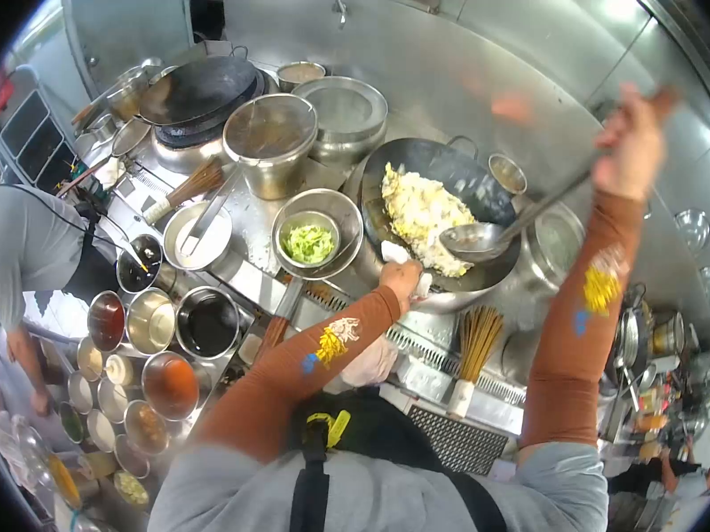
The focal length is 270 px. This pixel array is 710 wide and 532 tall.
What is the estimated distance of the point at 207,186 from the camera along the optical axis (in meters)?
0.702

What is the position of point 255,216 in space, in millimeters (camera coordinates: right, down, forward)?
(-289, -144, 747)

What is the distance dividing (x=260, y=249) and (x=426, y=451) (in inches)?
24.23

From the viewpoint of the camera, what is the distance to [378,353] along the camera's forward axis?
0.616m

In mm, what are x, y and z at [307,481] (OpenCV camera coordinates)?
(-43, 187, 178)

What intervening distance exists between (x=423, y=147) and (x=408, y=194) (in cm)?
16.5

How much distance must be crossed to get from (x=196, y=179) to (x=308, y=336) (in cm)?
63.0

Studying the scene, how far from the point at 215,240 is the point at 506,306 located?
888 millimetres

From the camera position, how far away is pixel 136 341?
0.495m

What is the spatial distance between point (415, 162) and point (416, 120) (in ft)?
1.443

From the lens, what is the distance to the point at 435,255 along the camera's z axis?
2.050ft

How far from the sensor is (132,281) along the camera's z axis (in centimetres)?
56.7

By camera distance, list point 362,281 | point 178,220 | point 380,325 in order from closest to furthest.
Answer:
point 380,325 → point 178,220 → point 362,281

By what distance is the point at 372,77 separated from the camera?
3.168 feet

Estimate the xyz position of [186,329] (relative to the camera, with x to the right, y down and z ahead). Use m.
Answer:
(-0.390, 0.145, 0.527)

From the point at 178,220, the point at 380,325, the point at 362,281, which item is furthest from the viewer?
the point at 362,281

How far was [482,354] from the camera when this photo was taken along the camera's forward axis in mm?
637

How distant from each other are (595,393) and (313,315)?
22.83 inches

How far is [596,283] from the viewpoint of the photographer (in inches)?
7.65

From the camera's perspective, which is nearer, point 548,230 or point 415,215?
point 415,215

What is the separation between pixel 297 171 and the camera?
0.685 meters

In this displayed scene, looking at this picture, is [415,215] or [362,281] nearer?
[415,215]
